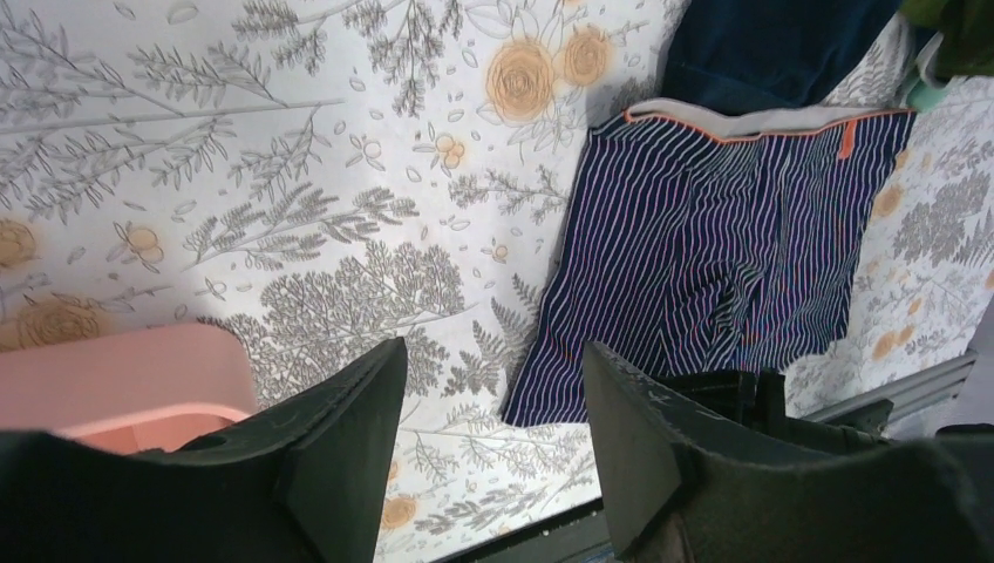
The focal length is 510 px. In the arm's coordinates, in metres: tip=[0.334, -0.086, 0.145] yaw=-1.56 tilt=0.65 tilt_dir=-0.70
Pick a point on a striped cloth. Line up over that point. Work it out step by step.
Striped cloth: pixel (715, 223)
Spot straight below the gripper: (379, 233)
Offset right in the image ≈ 0.241 m
Offset up in the image ≈ -0.023 m
Image right, in the arm's axes = (cos(yaw), sin(yaw)) = (cos(-1.56), sin(-1.56)) = (0.011, -1.000)
Image up, in the arm's axes = (-sin(yaw), cos(yaw)) = (1.000, 0.011)
Move = offset right × image right + offset up × image up = 0.241 × (0.011, -1.000) + (-0.023) × (1.000, 0.011) = (-0.020, -0.241) m
Target = tip + move = (0.334, -0.086) + (-0.020, -0.241) = (0.314, -0.327) m
Length of the move = √((-0.020)² + (-0.241)²) = 0.242 m
Lined up before the move (within 0.02 m)? 0.242 ≥ 0.02, so no
